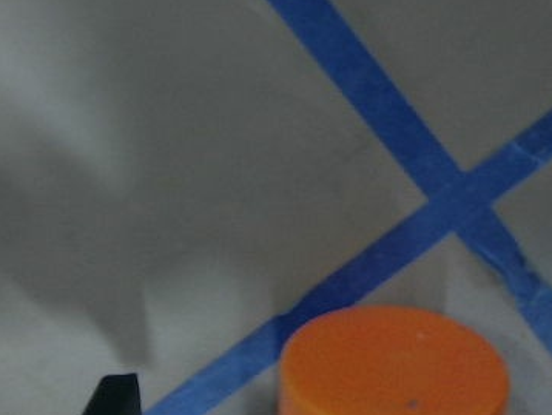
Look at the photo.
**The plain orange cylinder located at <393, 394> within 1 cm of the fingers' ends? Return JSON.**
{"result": false}

